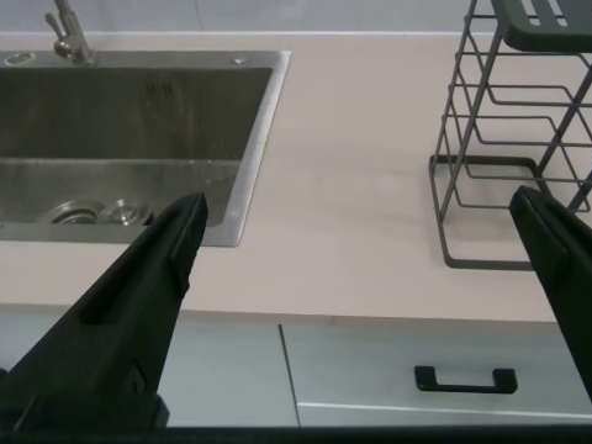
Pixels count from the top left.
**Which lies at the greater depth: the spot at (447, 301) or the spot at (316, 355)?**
the spot at (316, 355)

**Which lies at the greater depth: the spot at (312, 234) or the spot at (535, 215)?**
the spot at (312, 234)

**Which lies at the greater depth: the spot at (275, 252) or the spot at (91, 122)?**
the spot at (91, 122)

